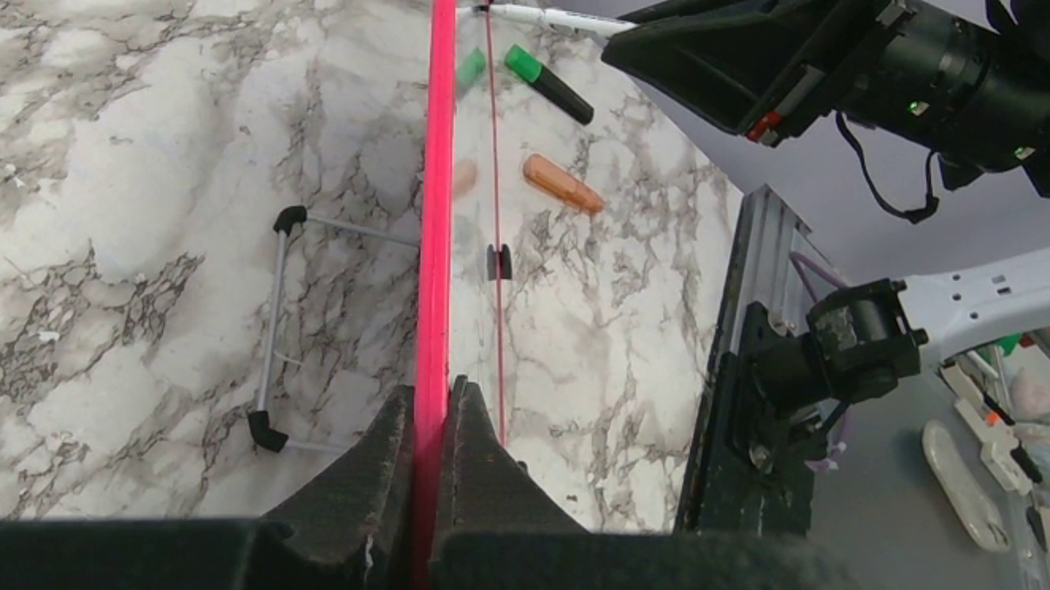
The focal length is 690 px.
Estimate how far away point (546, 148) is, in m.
0.63
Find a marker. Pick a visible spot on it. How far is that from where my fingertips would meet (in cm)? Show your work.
Where the fingertips would meet: at (434, 399), depth ≈ 14.9 cm
Marker: at (519, 62), depth ≈ 64.8 cm
Ahead = object depth − fingertip depth = 64.8 − 14.9 = 49.9 cm
Right of the fingertips ≈ 5.6 cm
Down from the fingertips ≈ -25.5 cm
Total distance = √(ahead² + right² + down²) = √(49.9² + 5.6² + (-25.5)²) = 56.3 cm
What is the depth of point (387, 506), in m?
0.08
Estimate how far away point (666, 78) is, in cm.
34.8
